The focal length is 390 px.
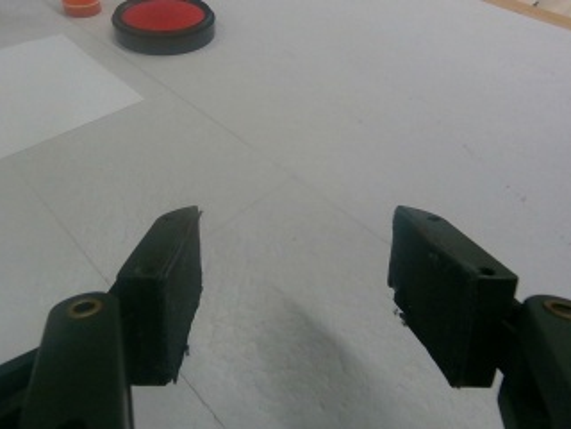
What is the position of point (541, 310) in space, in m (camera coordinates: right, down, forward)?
(0.042, 0.016, 0.066)

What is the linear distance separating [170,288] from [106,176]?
0.120m

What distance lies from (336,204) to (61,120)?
14.7 centimetres

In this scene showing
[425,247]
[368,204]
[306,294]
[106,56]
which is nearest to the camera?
[425,247]

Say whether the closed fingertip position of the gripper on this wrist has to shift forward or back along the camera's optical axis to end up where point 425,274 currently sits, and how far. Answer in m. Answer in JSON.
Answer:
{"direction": "back", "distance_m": 0.029}

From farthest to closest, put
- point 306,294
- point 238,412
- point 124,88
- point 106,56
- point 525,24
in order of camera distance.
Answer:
1. point 525,24
2. point 106,56
3. point 124,88
4. point 306,294
5. point 238,412

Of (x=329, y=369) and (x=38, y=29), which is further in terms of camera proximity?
(x=38, y=29)

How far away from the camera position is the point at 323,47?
0.271m

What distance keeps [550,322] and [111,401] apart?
0.216 ft

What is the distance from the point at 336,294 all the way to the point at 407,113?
0.130m

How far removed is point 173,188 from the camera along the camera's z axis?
6.67 inches

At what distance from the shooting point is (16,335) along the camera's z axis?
0.120 meters

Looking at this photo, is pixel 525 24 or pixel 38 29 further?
pixel 525 24

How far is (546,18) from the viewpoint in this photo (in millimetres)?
388

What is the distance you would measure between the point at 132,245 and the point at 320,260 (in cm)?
7.3

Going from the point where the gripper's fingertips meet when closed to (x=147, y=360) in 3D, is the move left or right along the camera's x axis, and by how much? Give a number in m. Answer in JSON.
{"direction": "left", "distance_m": 0.028}

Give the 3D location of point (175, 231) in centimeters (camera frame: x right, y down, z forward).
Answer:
(-2.4, 0.4, 8.5)

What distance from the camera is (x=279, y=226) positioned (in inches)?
6.36

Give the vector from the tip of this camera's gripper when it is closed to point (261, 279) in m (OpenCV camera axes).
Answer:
(-0.011, 0.018, 0.031)

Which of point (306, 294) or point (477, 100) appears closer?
point (306, 294)

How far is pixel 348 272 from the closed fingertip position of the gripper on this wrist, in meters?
0.046

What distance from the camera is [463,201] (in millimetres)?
182

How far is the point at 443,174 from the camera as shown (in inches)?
7.61

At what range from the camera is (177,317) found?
7.7cm

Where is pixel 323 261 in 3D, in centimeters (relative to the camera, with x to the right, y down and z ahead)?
(1.5, 1.8, 15.2)

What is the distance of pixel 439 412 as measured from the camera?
12.0 cm
